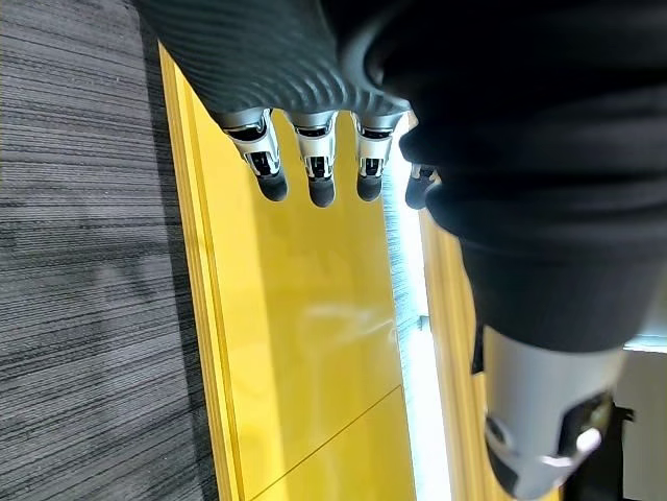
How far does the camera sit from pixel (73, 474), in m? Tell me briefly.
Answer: From where the picture was taken, pixel (73, 474) is about 0.467 m away.
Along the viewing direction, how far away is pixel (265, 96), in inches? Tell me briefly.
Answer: Along the camera's viewing axis, pixel (265, 96) is 3.4 in out.
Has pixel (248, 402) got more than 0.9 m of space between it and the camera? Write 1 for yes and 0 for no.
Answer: 0
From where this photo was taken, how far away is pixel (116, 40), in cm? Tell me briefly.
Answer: From the viewpoint of this photo, pixel (116, 40) is 58.1 cm away.
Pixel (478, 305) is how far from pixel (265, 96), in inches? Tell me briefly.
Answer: From pixel (265, 96) to pixel (478, 305) it is 3.0 in.
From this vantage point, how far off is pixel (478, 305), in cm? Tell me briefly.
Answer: Measured from the camera, pixel (478, 305) is 7.3 cm away.
